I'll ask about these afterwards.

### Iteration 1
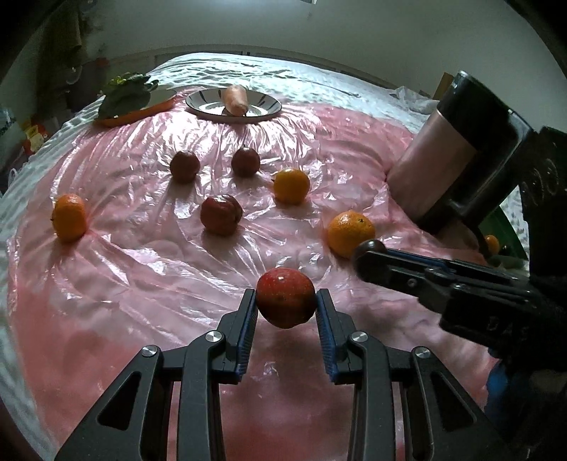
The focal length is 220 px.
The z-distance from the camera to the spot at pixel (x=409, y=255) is 0.131 m.
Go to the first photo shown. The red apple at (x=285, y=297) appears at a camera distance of 0.102 m.
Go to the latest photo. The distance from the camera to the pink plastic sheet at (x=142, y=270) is 0.136 m.

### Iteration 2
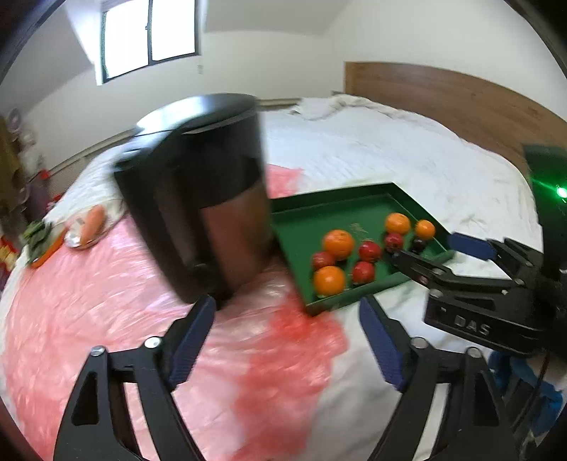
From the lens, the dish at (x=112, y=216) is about 0.425 m away.
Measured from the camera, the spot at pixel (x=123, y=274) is 0.278 m away.
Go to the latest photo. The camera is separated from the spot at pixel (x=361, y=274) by 0.268 m.
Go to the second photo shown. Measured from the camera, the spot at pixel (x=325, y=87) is 1.767 m away.
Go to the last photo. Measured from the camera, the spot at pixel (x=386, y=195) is 0.457 m away.
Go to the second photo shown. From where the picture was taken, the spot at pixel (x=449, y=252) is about 0.285 m away.
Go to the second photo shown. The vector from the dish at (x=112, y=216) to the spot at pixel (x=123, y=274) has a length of 0.256 m.
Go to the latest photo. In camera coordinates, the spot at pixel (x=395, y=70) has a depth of 0.938 m.
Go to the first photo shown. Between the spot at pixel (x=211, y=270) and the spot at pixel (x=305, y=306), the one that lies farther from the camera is the spot at pixel (x=211, y=270).
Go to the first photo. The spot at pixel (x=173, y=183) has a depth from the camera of 0.198 m.
